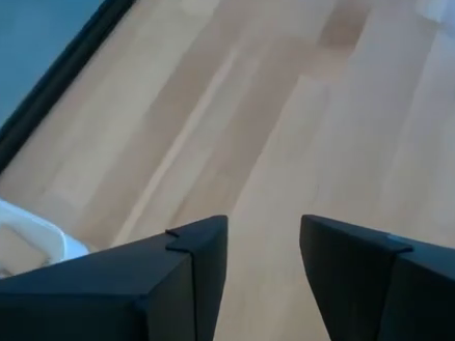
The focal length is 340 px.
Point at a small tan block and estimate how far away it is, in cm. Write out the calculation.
Location: (18, 256)
Endpoints: (2, 267), (24, 240)
Span in pixels = sqrt((24 - 2)^2 + (267 - 240)^2) = 35 px
True span ≈ 3.3 cm
Depth = focal length * true span / span in pixels = 340 * 3.3 / 35 = 32.1 cm
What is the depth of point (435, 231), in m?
0.363
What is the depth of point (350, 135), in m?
0.397
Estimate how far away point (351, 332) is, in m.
0.077
